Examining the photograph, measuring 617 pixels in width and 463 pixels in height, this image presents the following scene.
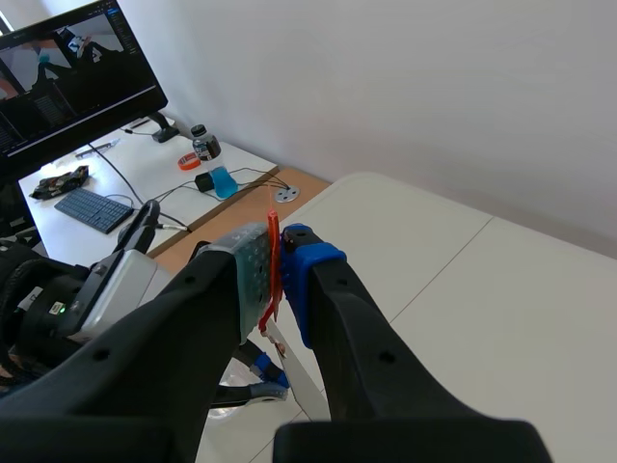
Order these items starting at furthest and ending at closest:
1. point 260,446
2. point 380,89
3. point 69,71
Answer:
point 69,71, point 380,89, point 260,446

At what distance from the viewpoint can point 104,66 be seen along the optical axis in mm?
1256

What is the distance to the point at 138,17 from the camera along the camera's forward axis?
4.544 feet

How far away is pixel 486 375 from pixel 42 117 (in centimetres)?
143.6

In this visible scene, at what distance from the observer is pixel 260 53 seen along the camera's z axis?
0.96m

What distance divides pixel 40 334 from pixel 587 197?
0.68 metres

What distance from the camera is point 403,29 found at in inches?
24.59

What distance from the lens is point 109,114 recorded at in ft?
4.32

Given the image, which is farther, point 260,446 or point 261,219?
point 261,219

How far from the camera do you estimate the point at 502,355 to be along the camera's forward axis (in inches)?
15.41

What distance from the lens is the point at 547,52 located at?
19.25 inches

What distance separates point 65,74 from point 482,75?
1.26 metres

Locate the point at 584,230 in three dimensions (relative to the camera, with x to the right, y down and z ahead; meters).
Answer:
(0.435, 0.001, 0.598)

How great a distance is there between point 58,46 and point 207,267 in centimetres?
144.9

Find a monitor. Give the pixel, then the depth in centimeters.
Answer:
(76, 57), 120.4 centimeters

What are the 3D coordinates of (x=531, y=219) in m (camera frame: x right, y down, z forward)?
(0.385, -0.018, 0.662)

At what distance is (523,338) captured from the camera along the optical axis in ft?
1.31

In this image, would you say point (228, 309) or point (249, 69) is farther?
point (249, 69)
